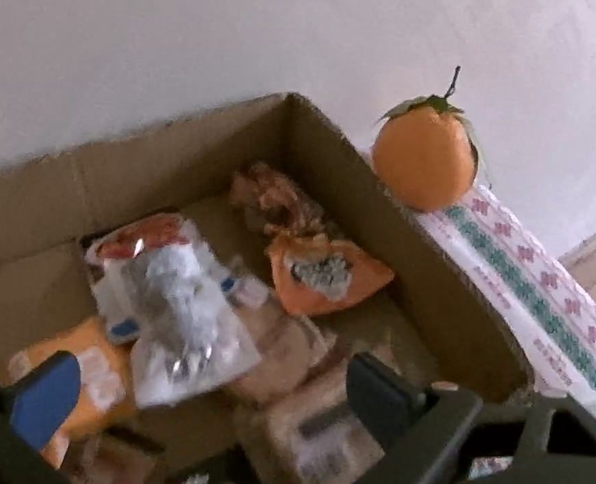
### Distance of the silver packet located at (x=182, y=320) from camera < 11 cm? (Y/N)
N

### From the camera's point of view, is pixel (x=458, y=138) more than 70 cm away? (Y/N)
N

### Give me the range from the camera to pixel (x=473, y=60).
It's roughly 44.3 cm from the lens.

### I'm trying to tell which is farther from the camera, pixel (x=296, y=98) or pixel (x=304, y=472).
Pixel (x=296, y=98) is deeper.

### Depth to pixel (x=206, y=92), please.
Depth: 32.4 cm.

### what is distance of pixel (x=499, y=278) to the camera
The depth is 35.7 cm.

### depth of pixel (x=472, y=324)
Somewhere near 25.4 cm.

